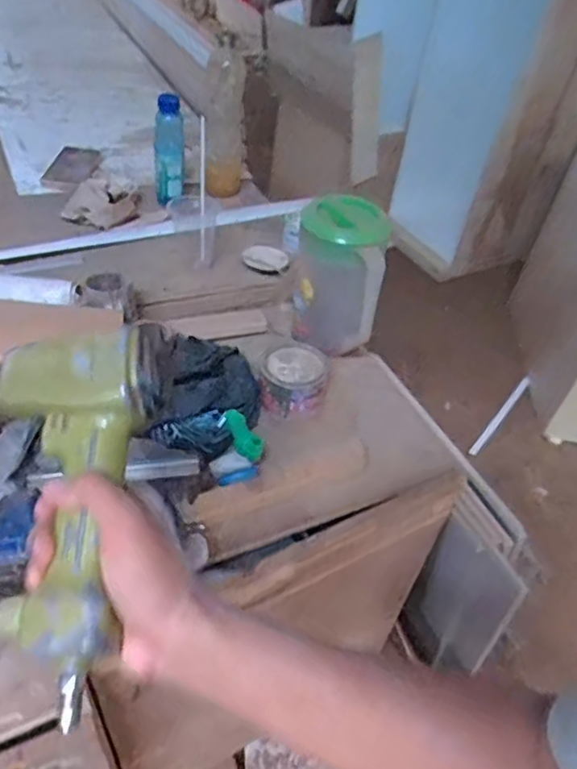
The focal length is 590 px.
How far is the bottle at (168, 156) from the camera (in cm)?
115.2
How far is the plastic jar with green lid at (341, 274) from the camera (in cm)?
88.0
